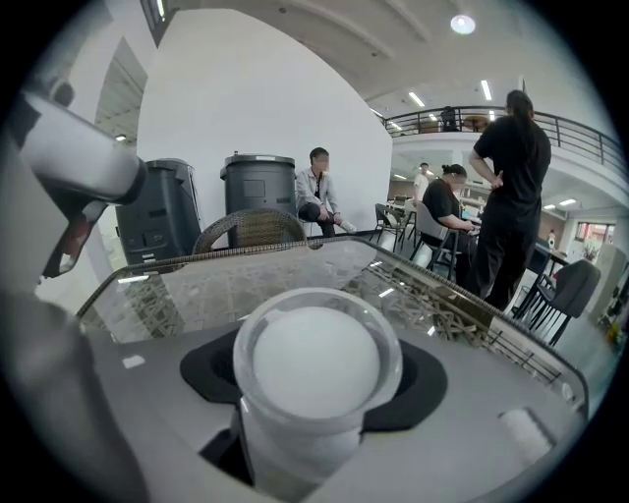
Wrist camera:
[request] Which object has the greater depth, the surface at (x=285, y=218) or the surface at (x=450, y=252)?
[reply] surface at (x=450, y=252)
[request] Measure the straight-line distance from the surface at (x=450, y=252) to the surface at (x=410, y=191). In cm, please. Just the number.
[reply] 705
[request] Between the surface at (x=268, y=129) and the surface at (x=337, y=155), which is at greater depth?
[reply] surface at (x=337, y=155)
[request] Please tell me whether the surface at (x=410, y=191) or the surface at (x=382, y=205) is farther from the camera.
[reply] surface at (x=410, y=191)
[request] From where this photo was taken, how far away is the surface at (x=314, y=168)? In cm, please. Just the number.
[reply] 140
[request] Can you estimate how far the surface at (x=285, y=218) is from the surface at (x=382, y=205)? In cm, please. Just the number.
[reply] 194
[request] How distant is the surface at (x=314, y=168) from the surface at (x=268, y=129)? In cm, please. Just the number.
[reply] 73
